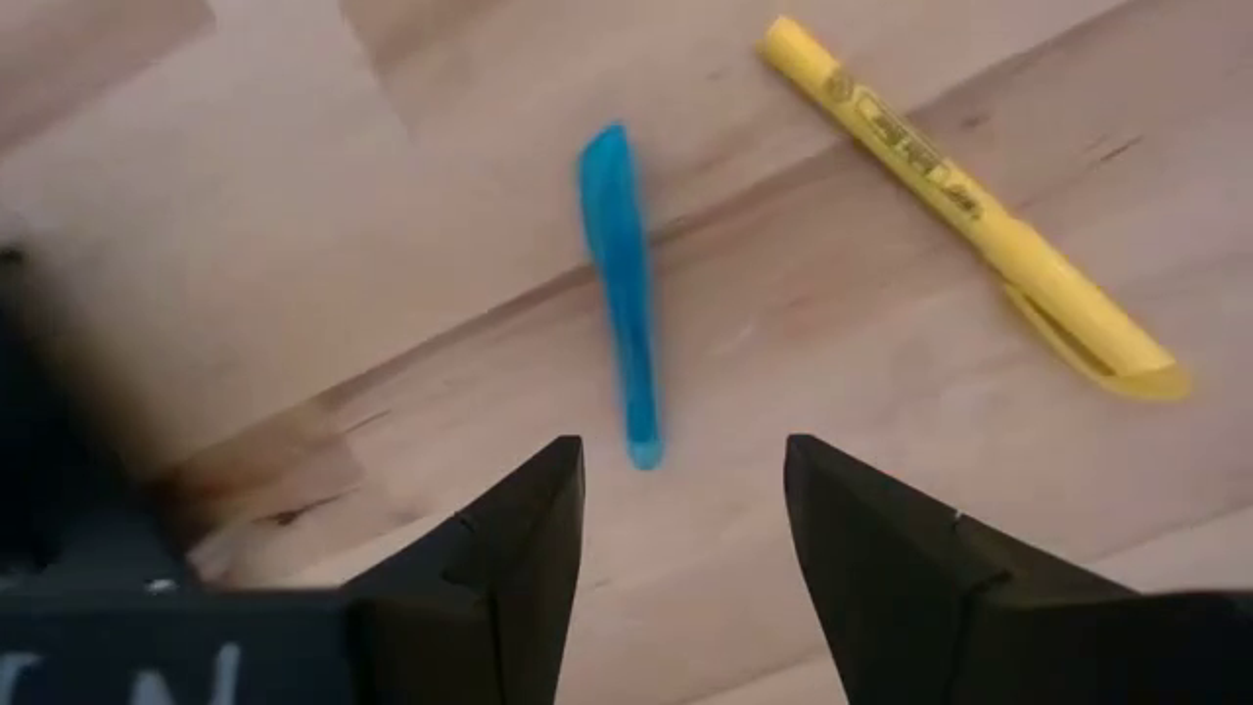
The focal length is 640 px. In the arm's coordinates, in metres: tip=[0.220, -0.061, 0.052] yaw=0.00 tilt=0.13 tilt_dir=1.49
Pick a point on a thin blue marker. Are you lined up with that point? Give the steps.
Thin blue marker: at (623, 316)
Spot straight below the gripper: (667, 377)
Offset right in the image ~ -0.012 m
Offset up in the image ~ 0.018 m
Image right, in the arm's axes = (cos(yaw), sin(yaw)) = (cos(0.00), sin(0.00)) = (1.000, 0.000)
Image up, in the arm's axes = (-sin(yaw), cos(yaw)) = (0.000, 1.000)
Move = offset right * image right + offset up * image up = -0.012 * (1.000, 0.000) + 0.018 * (0.000, 1.000) = (-0.012, 0.018) m
Target = tip + move = (0.220, -0.061) + (-0.012, 0.018) = (0.208, -0.043) m
Distance to move = sqrt((-0.012)**2 + 0.018**2) = 0.022 m
Lined up (within 0.02 m)? 0.022 >= 0.02, so no
